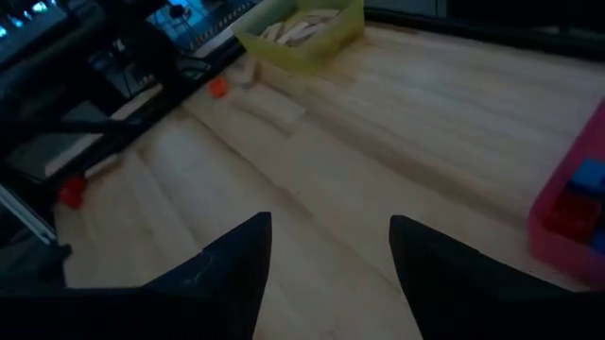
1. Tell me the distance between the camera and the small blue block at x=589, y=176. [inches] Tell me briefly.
Close to 11.0 in.
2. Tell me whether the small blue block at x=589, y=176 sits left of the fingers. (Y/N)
N.
